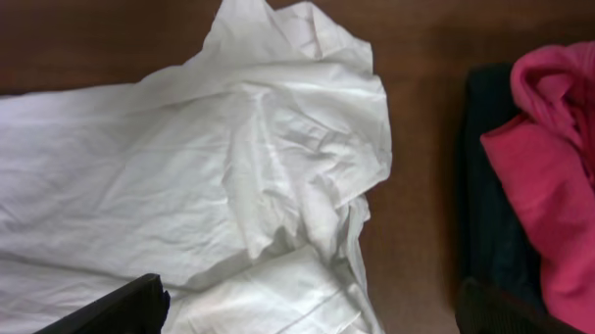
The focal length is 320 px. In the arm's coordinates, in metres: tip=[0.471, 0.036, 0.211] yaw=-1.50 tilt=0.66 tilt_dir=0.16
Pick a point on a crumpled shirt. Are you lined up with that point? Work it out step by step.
Crumpled shirt: pixel (246, 176)
Where the gripper would land if lowered vertically: (325, 264)
Error right in the picture ≈ -0.082 m
Error up in the picture ≈ 0.084 m
Picture right, in the arm's axes = (cos(yaw), sin(yaw)) = (cos(-1.50), sin(-1.50)) = (0.071, -0.997)
Picture up, in the arm's axes = (-sin(yaw), cos(yaw)) = (0.997, 0.071)
Move = error right * picture right + error up * picture up = -0.082 * (0.071, -0.997) + 0.084 * (0.997, 0.071) = (0.078, 0.088) m
Goal = tip + move = (0.471, 0.036) + (0.078, 0.088) = (0.549, 0.124) m
Distance to move = sqrt(0.078^2 + 0.088^2) = 0.118 m
Lined up (within 0.02 m)? 0.118 >= 0.02, so no
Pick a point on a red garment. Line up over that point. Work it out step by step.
Red garment: pixel (569, 197)
Where the gripper would land if lowered vertically: (325, 264)
Error right in the picture ≈ 0.173 m
Error up in the picture ≈ 0.049 m
Picture right, in the arm's axes = (cos(yaw), sin(yaw)) = (cos(-1.50), sin(-1.50)) = (0.071, -0.997)
Picture up, in the arm's axes = (-sin(yaw), cos(yaw)) = (0.997, 0.071)
Move = error right * picture right + error up * picture up = 0.173 * (0.071, -0.997) + 0.049 * (0.997, 0.071) = (0.061, -0.169) m
Goal = tip + move = (0.471, 0.036) + (0.061, -0.169) = (0.532, -0.133) m
Distance to move = sqrt(0.061^2 + (-0.169)^2) = 0.180 m
Already lined up (within 0.02 m)? 0.180 >= 0.02, so no
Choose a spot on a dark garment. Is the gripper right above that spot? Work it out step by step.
Dark garment: pixel (490, 225)
Where the gripper would land if lowered vertically: (325, 264)
Error right in the picture ≈ 0.131 m
Error up in the picture ≈ 0.032 m
Picture right, in the arm's axes = (cos(yaw), sin(yaw)) = (cos(-1.50), sin(-1.50)) = (0.071, -0.997)
Picture up, in the arm's axes = (-sin(yaw), cos(yaw)) = (0.997, 0.071)
Move = error right * picture right + error up * picture up = 0.131 * (0.071, -0.997) + 0.032 * (0.997, 0.071) = (0.041, -0.128) m
Goal = tip + move = (0.471, 0.036) + (0.041, -0.128) = (0.512, -0.092) m
Distance to move = sqrt(0.041^2 + (-0.128)^2) = 0.134 m
Lined up (within 0.02 m)? 0.134 >= 0.02, so no
